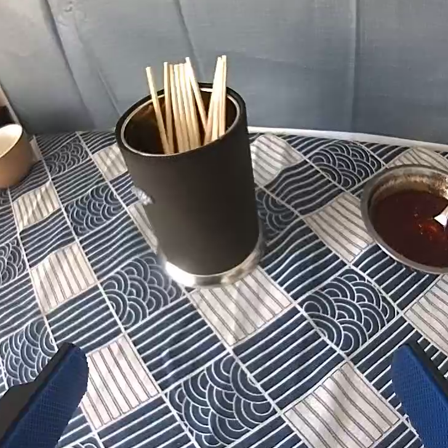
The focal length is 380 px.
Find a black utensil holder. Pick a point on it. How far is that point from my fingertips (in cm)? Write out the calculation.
Where the fingertips would meet: pixel (238, 343), depth: about 12.9 cm
Black utensil holder: pixel (196, 196), depth: about 28.7 cm
Forward = object depth - fingertip depth = 28.7 - 12.9 = 15.8 cm
Right of the fingertips: about -3.0 cm
Down from the fingertips: about -7.0 cm
Straight-line distance = sqrt(forward^2 + right^2 + down^2) = sqrt(15.8^2 + (-3.0)^2 + (-7.0)^2) = 17.5 cm
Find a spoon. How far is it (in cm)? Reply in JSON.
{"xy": [442, 218], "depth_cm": 36.3}
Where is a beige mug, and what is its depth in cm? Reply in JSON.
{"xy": [1, 159], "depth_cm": 47.1}
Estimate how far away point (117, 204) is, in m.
0.464
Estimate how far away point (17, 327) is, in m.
0.367
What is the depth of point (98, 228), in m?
0.445
